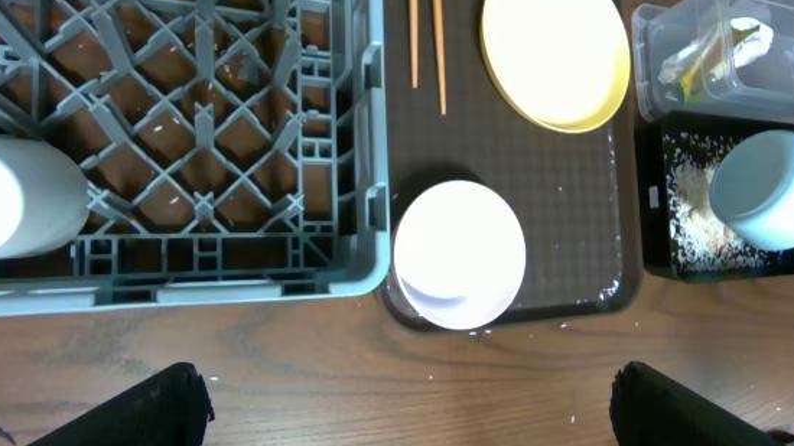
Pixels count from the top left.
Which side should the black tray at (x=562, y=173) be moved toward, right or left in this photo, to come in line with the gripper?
left

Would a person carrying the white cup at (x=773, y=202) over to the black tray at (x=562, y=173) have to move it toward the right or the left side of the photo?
left

